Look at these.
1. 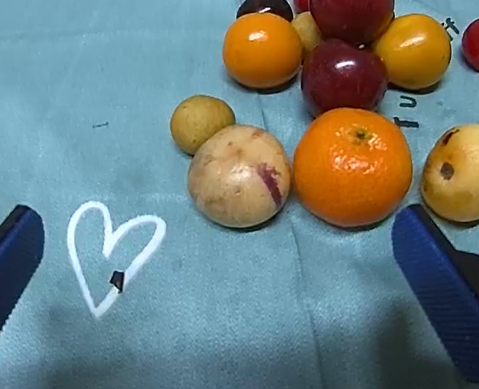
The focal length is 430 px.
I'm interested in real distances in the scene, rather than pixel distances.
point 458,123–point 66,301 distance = 189 mm
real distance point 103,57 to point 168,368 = 173 mm
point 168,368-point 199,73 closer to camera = point 168,368
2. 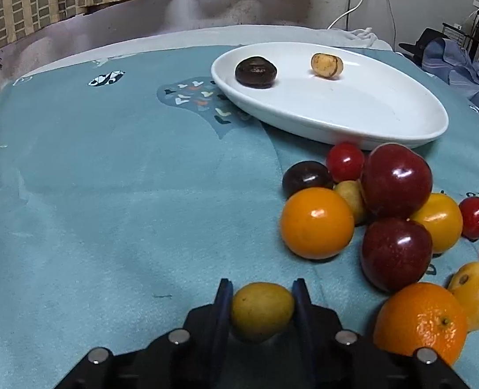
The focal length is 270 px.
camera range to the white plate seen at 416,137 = 168 mm
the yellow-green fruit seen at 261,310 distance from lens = 99 mm
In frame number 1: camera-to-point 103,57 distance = 228 mm
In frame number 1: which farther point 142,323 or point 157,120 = point 157,120
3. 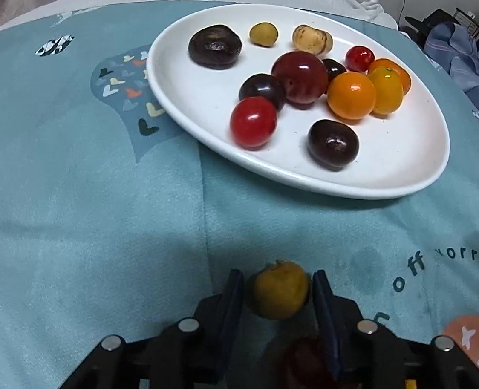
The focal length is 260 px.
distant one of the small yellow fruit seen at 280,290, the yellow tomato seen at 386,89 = the yellow tomato
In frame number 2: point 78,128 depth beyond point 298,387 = 142 mm
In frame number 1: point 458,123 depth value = 187 mm
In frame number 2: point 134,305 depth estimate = 119 mm
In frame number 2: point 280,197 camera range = 168 mm
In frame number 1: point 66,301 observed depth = 154 mm
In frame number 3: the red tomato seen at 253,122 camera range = 141 mm
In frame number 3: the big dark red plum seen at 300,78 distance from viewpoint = 164 mm
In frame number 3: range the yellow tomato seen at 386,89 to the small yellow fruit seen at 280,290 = 175 mm
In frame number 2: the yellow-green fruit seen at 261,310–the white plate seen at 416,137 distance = 167 mm
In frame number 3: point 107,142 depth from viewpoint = 150 mm
